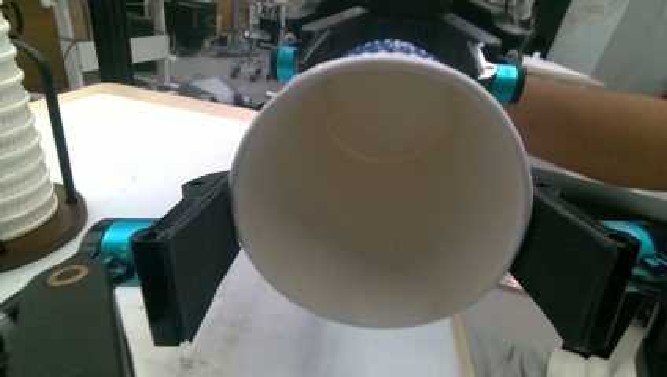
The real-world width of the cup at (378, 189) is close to 7.5 cm.
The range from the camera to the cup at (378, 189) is 13.9 cm.
